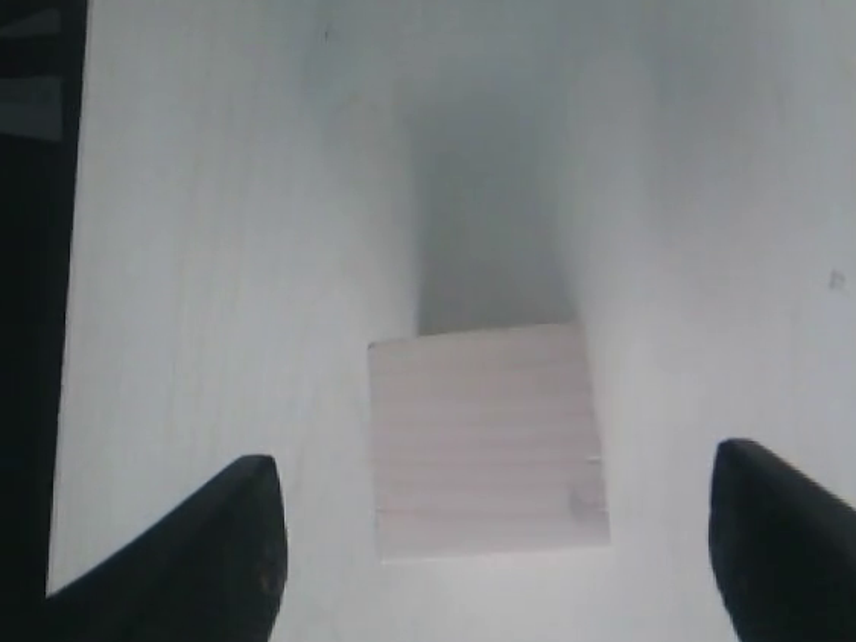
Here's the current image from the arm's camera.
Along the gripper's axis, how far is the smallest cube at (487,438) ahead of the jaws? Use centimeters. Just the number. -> 1.2
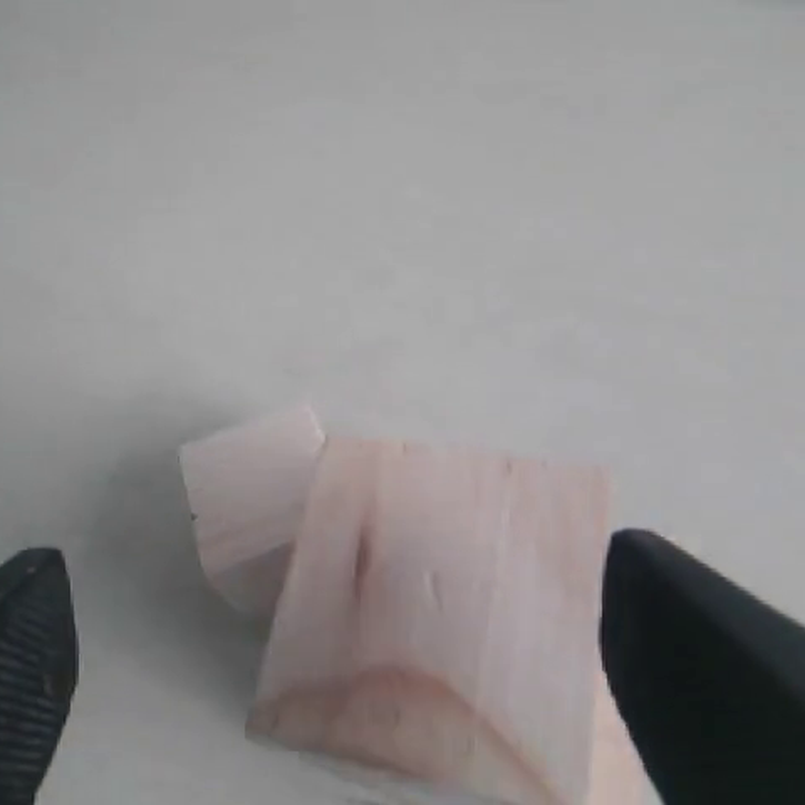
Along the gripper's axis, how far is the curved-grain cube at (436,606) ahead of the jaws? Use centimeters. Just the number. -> 2.4
